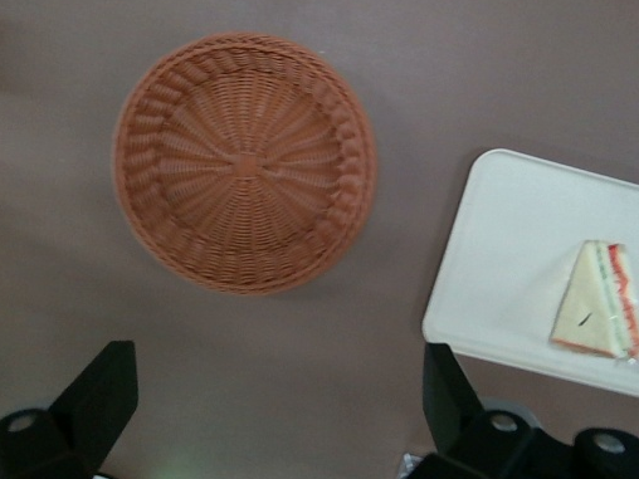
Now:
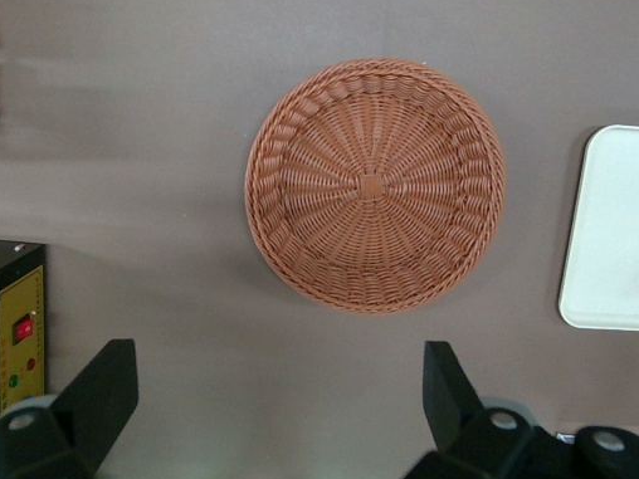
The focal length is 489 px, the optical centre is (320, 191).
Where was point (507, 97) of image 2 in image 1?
[400, 101]
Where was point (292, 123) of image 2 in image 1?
[174, 86]
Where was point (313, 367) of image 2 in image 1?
[168, 339]
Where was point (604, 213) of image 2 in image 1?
[482, 236]
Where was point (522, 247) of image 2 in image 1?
[395, 255]
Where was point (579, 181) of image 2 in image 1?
[461, 200]
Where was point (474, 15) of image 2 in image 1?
[378, 14]
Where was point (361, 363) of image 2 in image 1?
[216, 344]
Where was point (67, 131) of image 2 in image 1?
out of view
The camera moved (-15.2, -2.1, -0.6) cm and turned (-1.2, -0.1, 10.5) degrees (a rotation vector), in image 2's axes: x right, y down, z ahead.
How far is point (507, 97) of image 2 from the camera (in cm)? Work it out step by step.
In image 1: (400, 101)
Lens distortion: small
Without the rotation = (400, 101) rotated by (1.2, 0.1, -10.5) degrees = (382, 77)
Parallax in x = 382 - 507 = -125 px
Pixels from centre = 382 - 320 = 62 px
Depth = (focal length × move right - pixels from centre × move ahead) / parallax = (489 × (-15.2) - 62 × (-0.6)) / (-125) = (-7432.8 - (-37.2)) / (-125) = -7395.6 / (-125) = 59.2 cm
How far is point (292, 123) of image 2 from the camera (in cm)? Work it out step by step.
In image 1: (174, 86)
Lens distortion: small
Without the rotation = (174, 86) rotated by (1.2, 0.1, -10.5) degrees = (157, 104)
Parallax in x = 157 - 292 = -135 px
Pixels from centre = 157 - 320 = -163 px
Depth = (focal length × move right - pixels from centre × move ahead) / parallax = (489 × (-15.2) - (-163) × (-0.6)) / (-135) = (-7432.8 - 97.8) / (-135) = -7530.6 / (-135) = 55.8 cm
